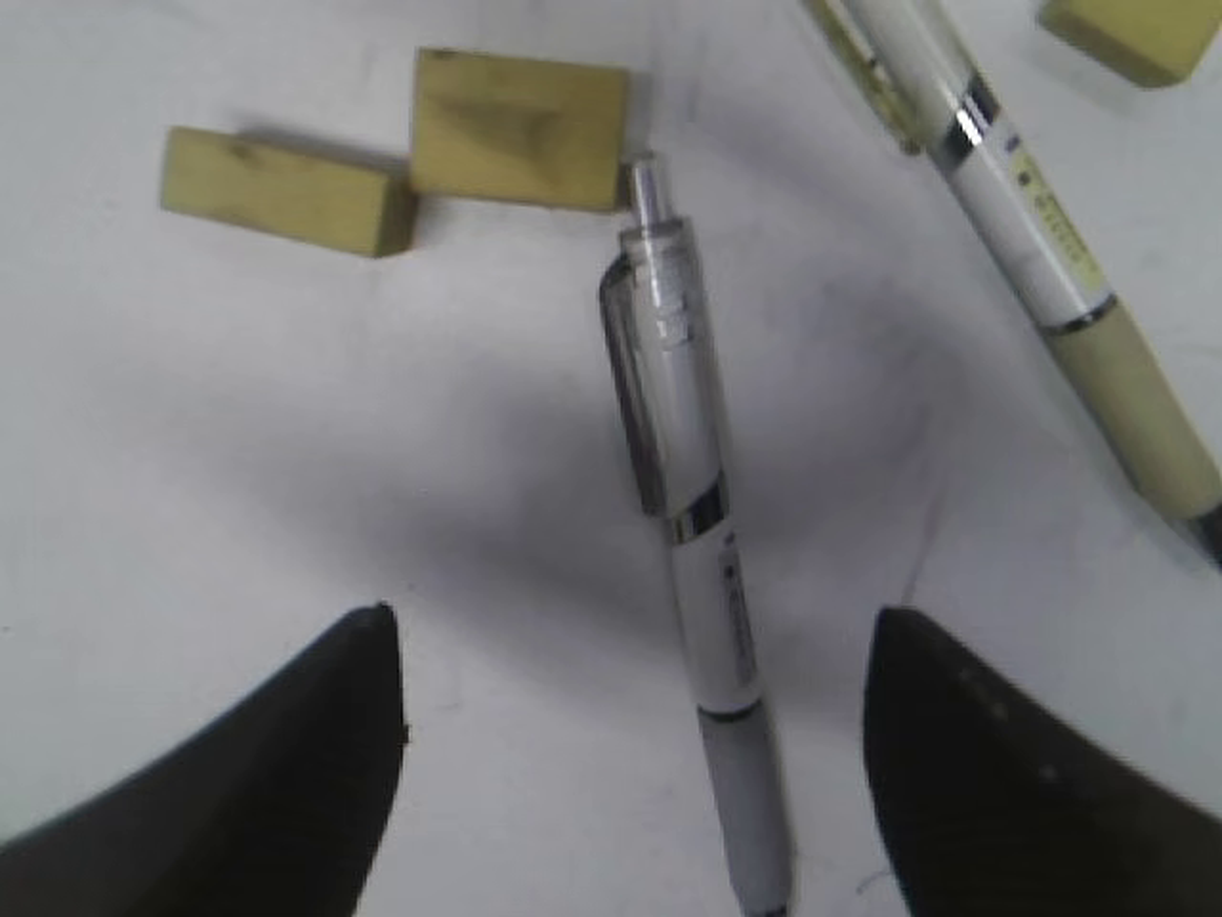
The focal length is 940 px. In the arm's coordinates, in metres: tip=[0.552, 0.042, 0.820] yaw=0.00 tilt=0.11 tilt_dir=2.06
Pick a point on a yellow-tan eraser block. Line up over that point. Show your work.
Yellow-tan eraser block: at (506, 128)
Going straight down, the gripper lands at: (642, 560)
Error right in the picture ≈ -0.020 m
Error up in the picture ≈ 0.071 m
Picture right, in the arm's axes = (cos(yaw), sin(yaw)) = (cos(0.00), sin(0.00)) = (1.000, 0.000)
Picture up, in the arm's axes = (-sin(yaw), cos(yaw)) = (0.000, 1.000)
Move = error right × picture right + error up × picture up = -0.020 × (1.000, 0.000) + 0.071 × (0.000, 1.000) = (-0.020, 0.071) m
Goal = tip + move = (0.552, 0.042) + (-0.020, 0.071) = (0.532, 0.113) m
Distance to move = √((-0.020)² + 0.071²) = 0.074 m
Lined up before moving (within 0.02 m)? 0.074 ≥ 0.02, so no
